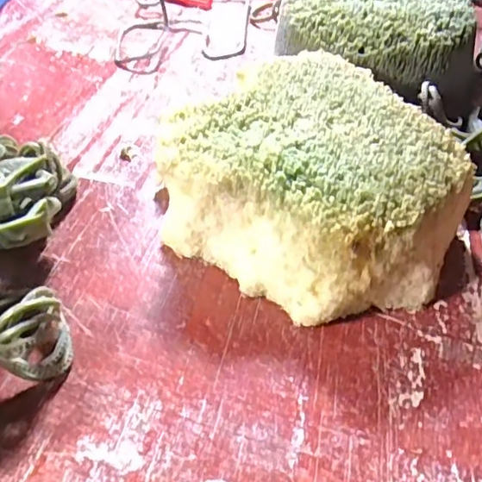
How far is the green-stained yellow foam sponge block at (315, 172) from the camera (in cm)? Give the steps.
Endpoints: (155, 168), (474, 168)
Real size ≈ 12.6 cm
Apparent size = 474 − 155 = 319 px
Focal length ≈ 530 px
Depth = focal length × real size ÷ apparent size = 530 × 12.6 ÷ 319 = 20.9 cm
